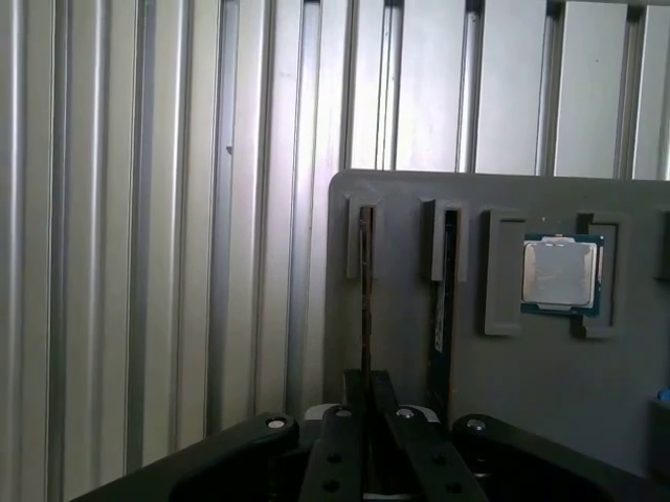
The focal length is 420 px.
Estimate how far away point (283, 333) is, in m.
0.205
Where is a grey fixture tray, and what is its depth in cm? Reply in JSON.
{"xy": [576, 381], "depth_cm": 20.0}
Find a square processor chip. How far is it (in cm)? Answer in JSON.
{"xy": [561, 264], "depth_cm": 18.7}
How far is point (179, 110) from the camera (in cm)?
20.0
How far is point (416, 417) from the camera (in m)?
0.113
